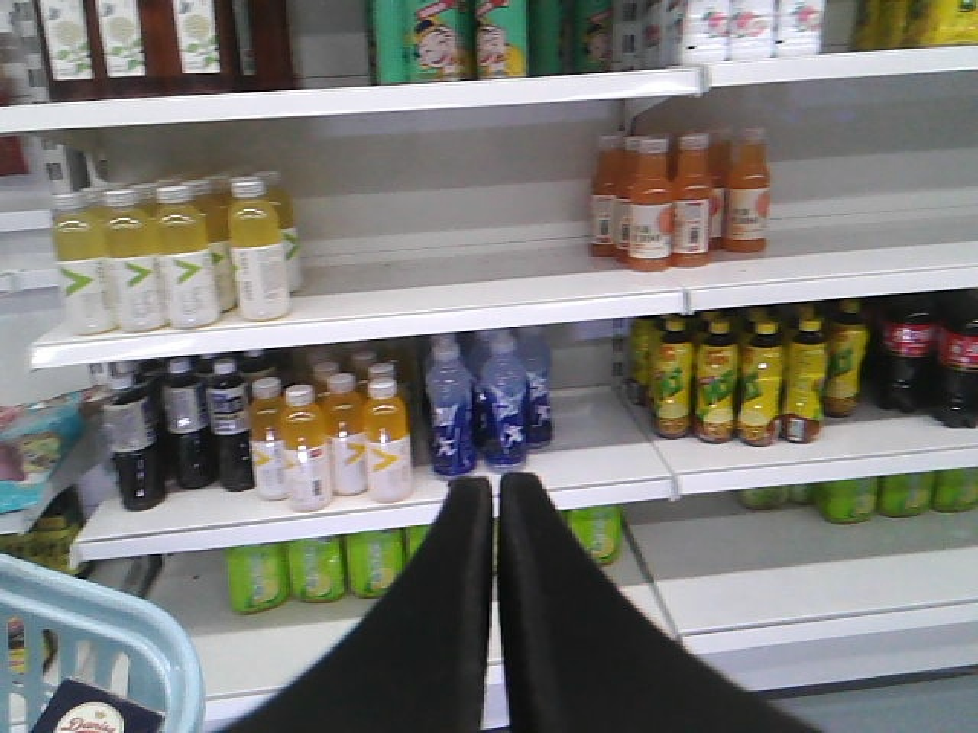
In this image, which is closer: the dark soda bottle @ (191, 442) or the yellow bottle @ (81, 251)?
The yellow bottle
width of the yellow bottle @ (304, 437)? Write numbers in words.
Two inches
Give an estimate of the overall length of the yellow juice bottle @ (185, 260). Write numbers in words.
Seven inches
